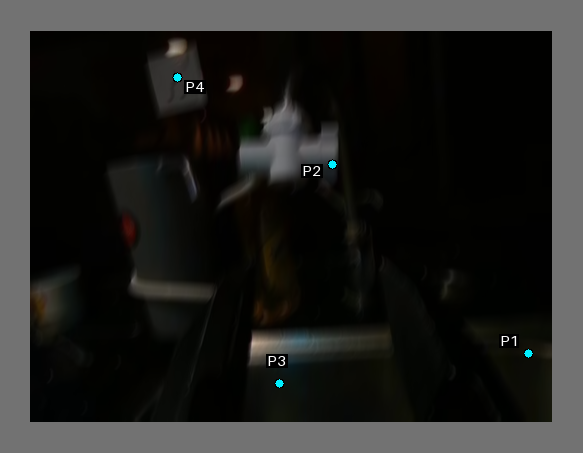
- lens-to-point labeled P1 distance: 35 cm
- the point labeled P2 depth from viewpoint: 27 cm
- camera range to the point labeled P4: 50 cm
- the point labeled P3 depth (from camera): 41 cm
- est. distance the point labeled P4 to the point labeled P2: 35 cm
